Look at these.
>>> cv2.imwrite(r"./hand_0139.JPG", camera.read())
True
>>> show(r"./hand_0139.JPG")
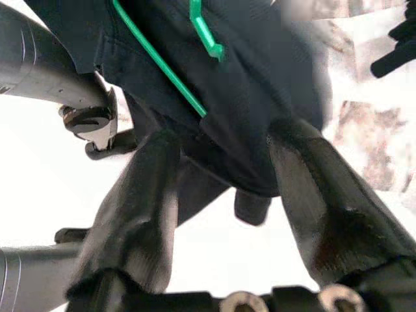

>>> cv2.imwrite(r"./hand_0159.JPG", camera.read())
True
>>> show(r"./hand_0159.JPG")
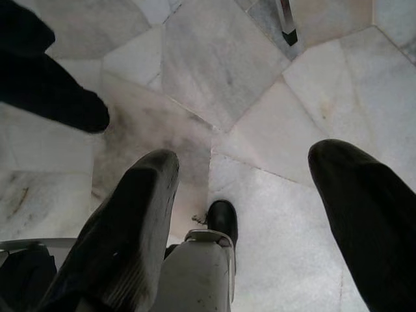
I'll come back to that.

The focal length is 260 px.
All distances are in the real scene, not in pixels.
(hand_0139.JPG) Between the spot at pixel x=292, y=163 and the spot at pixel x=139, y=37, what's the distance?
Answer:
~13.2 centimetres
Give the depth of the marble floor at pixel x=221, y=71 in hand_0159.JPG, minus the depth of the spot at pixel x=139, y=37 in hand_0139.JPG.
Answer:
45.4 centimetres
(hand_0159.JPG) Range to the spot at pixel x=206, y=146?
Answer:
~61.6 centimetres
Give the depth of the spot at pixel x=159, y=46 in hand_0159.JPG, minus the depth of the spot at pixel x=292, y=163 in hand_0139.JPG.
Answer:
56.4 centimetres
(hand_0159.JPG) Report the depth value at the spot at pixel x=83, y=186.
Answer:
~65.3 centimetres
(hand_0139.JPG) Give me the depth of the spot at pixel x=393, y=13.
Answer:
~94.3 centimetres
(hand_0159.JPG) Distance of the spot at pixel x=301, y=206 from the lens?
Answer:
~59.3 centimetres
